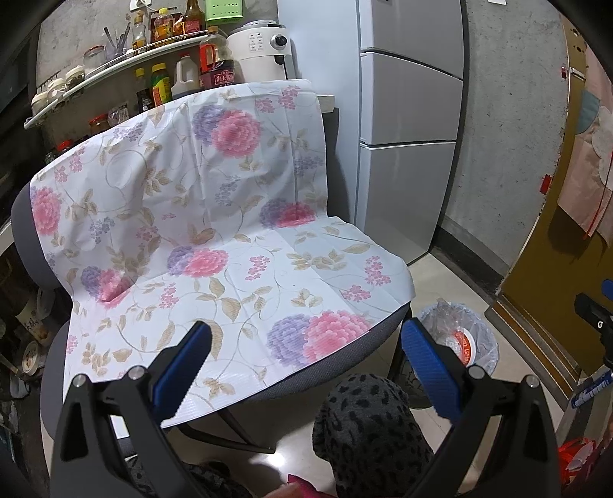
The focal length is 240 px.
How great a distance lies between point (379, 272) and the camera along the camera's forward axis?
41.3 cm

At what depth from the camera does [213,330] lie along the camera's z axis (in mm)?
343

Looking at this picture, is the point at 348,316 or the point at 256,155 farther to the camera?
the point at 256,155

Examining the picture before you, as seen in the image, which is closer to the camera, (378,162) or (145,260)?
(145,260)

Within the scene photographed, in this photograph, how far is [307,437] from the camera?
0.572 metres

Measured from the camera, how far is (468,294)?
3.000ft

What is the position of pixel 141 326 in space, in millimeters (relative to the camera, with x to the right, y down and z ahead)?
(-301, 125, 345)

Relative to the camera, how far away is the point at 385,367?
726mm

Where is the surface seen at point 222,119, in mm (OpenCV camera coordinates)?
(-176, -297, 418)

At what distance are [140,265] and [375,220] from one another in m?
0.686

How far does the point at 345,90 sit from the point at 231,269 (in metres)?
0.554

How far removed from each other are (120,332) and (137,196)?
0.274 meters

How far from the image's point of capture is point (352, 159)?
0.645 m

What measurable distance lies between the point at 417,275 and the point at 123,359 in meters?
1.125

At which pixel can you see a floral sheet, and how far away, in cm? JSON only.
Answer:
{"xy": [214, 237], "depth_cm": 52.7}

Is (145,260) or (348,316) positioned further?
(145,260)

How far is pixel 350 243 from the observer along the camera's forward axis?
489 mm

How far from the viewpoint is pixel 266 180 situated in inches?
20.23
